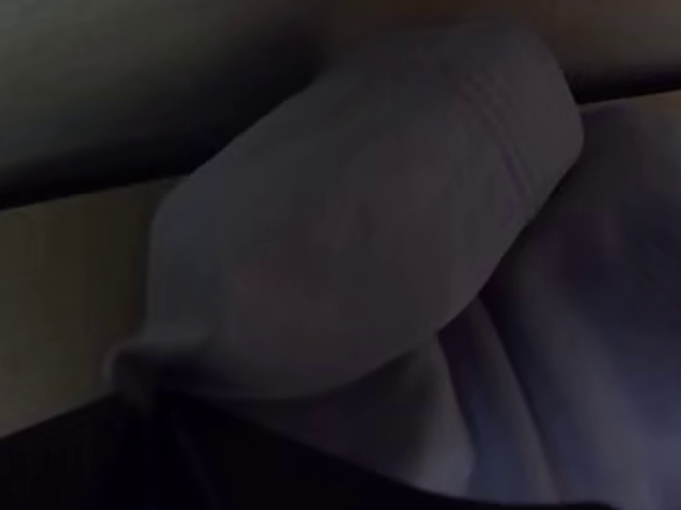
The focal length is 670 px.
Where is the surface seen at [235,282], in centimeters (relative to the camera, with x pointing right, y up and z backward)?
(-1.6, -0.4, -10.0)

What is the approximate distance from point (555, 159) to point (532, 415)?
53 millimetres

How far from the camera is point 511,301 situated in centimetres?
13.7

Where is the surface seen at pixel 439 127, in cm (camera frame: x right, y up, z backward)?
(1.6, 2.0, -10.6)

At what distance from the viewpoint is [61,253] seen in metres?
0.126

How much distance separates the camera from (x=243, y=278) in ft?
0.330

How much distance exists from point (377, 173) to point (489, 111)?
0.024m

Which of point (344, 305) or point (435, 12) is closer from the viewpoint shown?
point (344, 305)

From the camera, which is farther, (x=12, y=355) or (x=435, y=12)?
(x=435, y=12)

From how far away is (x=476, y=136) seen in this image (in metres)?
0.109

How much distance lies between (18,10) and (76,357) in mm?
67

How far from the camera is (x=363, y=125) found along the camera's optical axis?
104mm

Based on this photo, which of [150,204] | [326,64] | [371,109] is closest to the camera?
[371,109]

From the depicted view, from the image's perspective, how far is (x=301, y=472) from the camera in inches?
2.63

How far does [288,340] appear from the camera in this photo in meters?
0.104

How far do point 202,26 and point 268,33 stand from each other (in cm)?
1.6

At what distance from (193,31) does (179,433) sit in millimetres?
86

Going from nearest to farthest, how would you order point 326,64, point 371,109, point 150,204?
point 371,109 → point 150,204 → point 326,64

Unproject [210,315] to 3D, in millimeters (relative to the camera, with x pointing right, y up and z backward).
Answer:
(-20, -9, -101)

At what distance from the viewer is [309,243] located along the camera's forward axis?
0.102m

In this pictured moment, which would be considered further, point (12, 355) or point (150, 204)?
point (150, 204)

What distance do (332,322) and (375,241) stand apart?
14 millimetres

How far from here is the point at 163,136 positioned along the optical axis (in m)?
0.159
